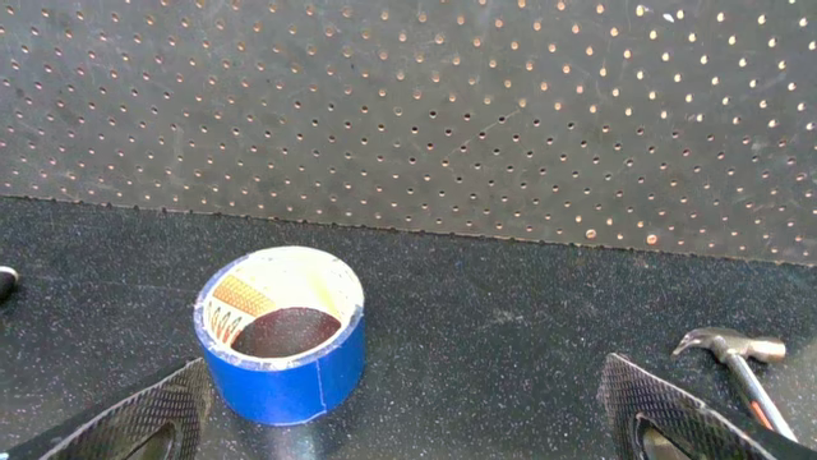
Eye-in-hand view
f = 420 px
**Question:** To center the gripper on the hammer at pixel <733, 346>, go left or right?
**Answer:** Right!

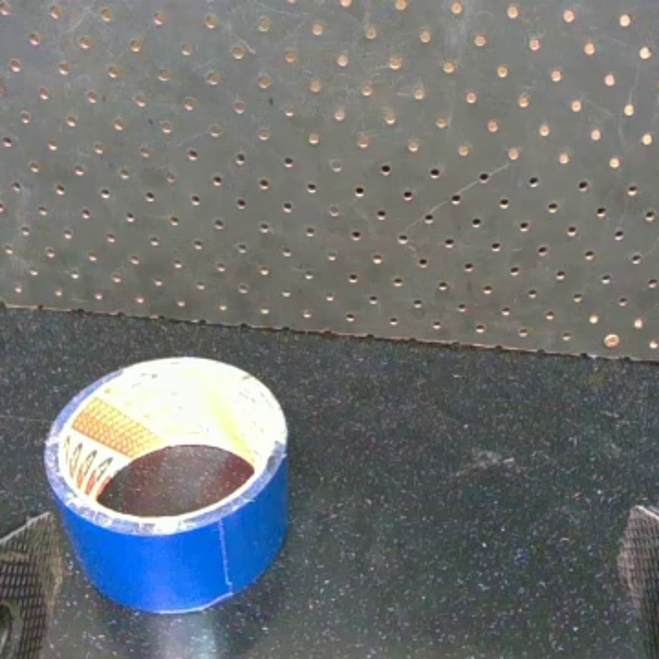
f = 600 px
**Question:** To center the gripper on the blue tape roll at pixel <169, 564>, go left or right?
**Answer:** Left!

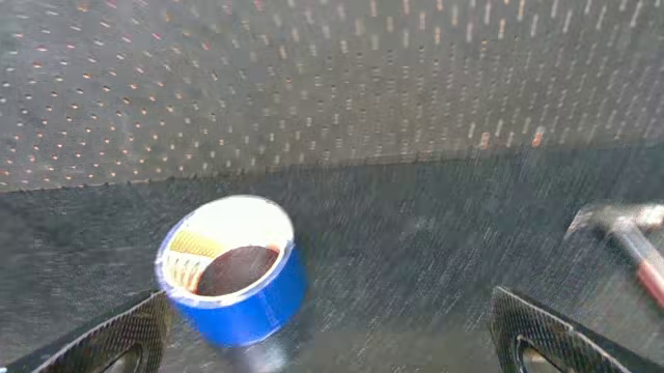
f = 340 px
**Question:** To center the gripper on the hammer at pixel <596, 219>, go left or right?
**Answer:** Right!

